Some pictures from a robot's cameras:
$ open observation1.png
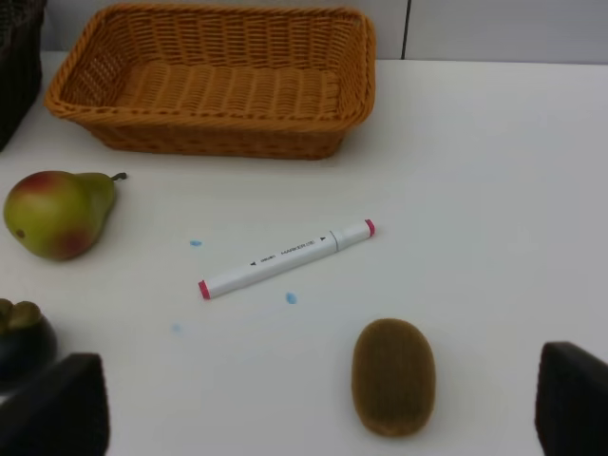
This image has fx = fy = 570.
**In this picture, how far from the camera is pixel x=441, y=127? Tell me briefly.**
Pixel x=441, y=127 has a depth from the camera of 58.1 cm.

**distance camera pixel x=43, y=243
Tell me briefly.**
The camera is separated from pixel x=43, y=243 by 44.8 cm.

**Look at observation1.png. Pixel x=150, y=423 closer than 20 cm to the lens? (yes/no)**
no

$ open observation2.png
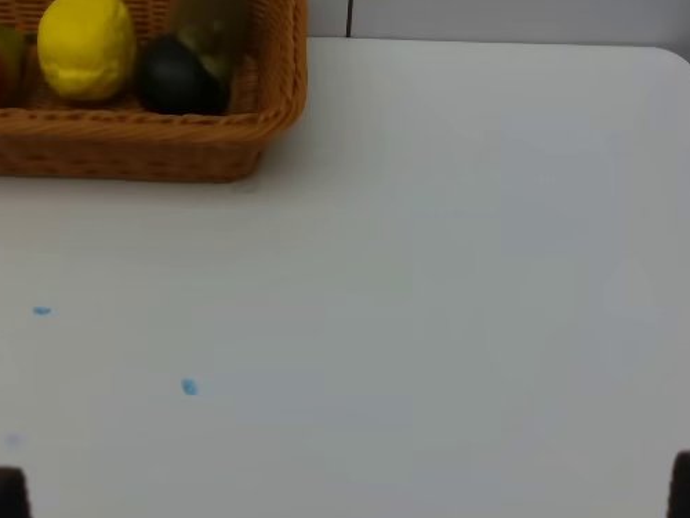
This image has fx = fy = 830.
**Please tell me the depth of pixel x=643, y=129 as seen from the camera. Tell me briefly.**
Looking through the camera, pixel x=643, y=129 is about 60.9 cm away.

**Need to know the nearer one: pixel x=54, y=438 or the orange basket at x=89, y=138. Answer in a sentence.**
Of pixel x=54, y=438 and the orange basket at x=89, y=138, nearest the camera position is pixel x=54, y=438.

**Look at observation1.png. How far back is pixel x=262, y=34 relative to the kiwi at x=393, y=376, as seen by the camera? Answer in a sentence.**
Behind the kiwi at x=393, y=376, at a greater camera distance, sits pixel x=262, y=34, by 27.1 cm.

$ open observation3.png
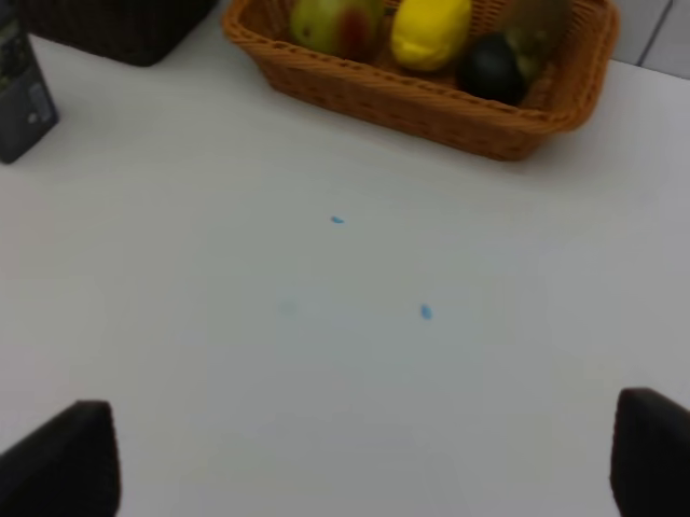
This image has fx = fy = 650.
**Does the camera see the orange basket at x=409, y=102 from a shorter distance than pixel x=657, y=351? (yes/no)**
no

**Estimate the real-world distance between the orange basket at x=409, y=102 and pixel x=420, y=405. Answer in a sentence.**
The vector from the orange basket at x=409, y=102 to pixel x=420, y=405 has a length of 23.2 cm.

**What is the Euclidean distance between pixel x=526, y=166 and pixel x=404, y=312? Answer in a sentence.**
The actual distance between pixel x=526, y=166 and pixel x=404, y=312 is close to 17.8 cm.

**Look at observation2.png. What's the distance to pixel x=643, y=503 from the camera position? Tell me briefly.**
The camera is separated from pixel x=643, y=503 by 40.6 cm.

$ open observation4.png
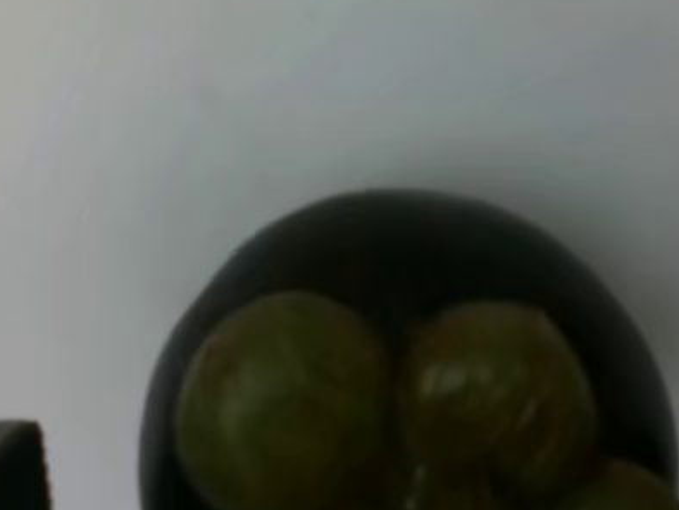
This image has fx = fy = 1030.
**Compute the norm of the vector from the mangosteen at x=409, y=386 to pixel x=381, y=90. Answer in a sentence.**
The distance separating the mangosteen at x=409, y=386 and pixel x=381, y=90 is roughly 5.7 cm.

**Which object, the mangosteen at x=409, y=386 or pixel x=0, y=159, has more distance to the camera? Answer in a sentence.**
Of the mangosteen at x=409, y=386 and pixel x=0, y=159, the more remote from the camera is pixel x=0, y=159.

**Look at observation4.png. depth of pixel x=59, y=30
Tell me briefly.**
Pixel x=59, y=30 appears at a camera distance of 15.0 cm.

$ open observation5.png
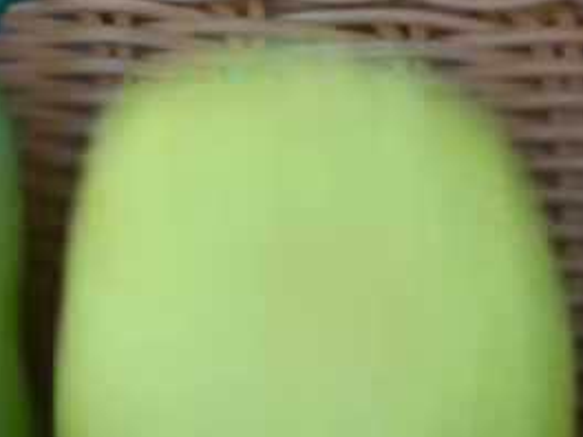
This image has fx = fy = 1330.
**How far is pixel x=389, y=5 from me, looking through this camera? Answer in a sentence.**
From the viewpoint of this photo, pixel x=389, y=5 is 24.2 cm away.

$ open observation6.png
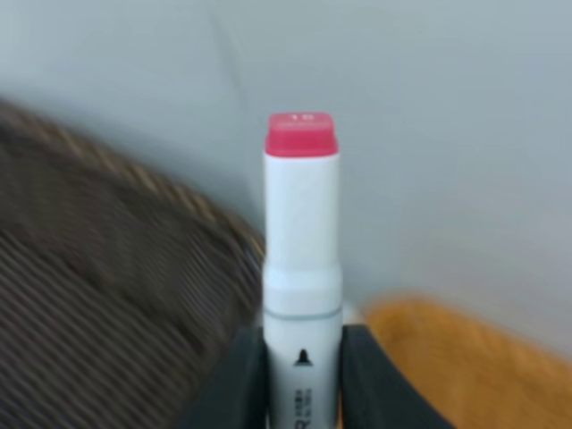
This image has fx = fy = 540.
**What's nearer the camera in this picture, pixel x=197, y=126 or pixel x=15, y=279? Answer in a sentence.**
In this photo, of pixel x=197, y=126 and pixel x=15, y=279, the one closer to the camera is pixel x=197, y=126.

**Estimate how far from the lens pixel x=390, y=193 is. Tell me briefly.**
Along the camera's viewing axis, pixel x=390, y=193 is 29.7 cm out.

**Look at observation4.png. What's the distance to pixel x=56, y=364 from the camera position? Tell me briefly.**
Pixel x=56, y=364 appears at a camera distance of 16.3 cm.

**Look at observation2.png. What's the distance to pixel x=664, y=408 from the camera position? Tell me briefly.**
Looking through the camera, pixel x=664, y=408 is about 44.5 cm away.

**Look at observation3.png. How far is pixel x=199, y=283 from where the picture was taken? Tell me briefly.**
In camera coordinates, pixel x=199, y=283 has a depth of 44.0 cm.

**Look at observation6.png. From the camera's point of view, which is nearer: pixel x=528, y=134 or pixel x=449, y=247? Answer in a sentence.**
Looking at pixel x=528, y=134 and pixel x=449, y=247, the camera sits closer to pixel x=528, y=134.

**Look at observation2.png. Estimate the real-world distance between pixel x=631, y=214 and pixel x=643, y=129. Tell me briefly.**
The distance of pixel x=631, y=214 from pixel x=643, y=129 is about 9.4 cm.

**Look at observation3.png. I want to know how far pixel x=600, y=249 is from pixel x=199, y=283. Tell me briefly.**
Pixel x=600, y=249 and pixel x=199, y=283 are 28.7 cm apart.

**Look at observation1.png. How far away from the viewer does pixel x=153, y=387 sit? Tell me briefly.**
Pixel x=153, y=387 has a depth from the camera of 40.6 cm.

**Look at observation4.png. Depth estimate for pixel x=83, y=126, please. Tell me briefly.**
The camera's distance to pixel x=83, y=126 comes out to 15.3 cm.

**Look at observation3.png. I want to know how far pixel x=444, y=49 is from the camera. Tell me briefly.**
From the lens, pixel x=444, y=49 is about 54.2 cm away.

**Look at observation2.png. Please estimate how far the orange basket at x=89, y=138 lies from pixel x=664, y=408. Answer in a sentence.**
The Euclidean distance from the orange basket at x=89, y=138 to pixel x=664, y=408 measures 35.3 cm.

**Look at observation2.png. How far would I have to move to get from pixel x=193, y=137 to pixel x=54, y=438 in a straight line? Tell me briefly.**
Pixel x=193, y=137 and pixel x=54, y=438 are 18.7 cm apart.

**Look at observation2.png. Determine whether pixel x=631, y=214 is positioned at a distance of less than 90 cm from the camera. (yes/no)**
yes

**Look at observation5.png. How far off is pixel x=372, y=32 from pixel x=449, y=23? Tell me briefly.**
Straight-line distance, pixel x=449, y=23 to pixel x=372, y=32: 1.4 cm.

